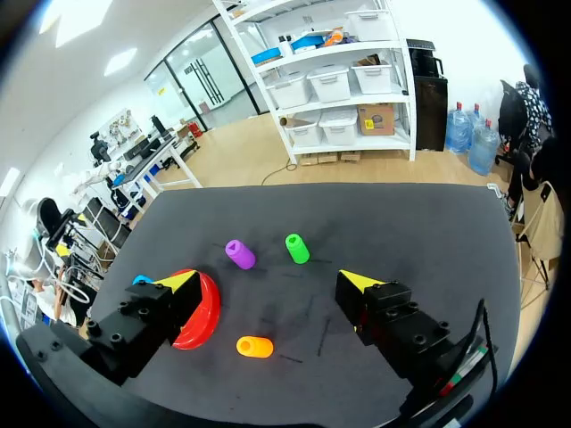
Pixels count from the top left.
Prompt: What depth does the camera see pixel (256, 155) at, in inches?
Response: The depth is 86.8 in.

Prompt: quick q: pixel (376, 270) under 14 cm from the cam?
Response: nope

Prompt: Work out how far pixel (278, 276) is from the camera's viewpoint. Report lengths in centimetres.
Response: 30.1 cm, roughly.

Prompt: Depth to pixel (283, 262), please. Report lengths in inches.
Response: 12.4 in or so.

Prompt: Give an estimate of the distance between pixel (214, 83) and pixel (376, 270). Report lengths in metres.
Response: ~4.204 m

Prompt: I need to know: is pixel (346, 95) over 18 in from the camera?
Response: yep

